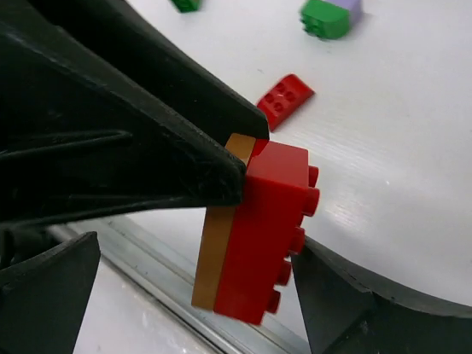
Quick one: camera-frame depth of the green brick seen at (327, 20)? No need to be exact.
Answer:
0.34 meters.
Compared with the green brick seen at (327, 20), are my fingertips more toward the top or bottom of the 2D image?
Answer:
Bottom.
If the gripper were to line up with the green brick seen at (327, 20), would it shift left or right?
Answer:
Right.
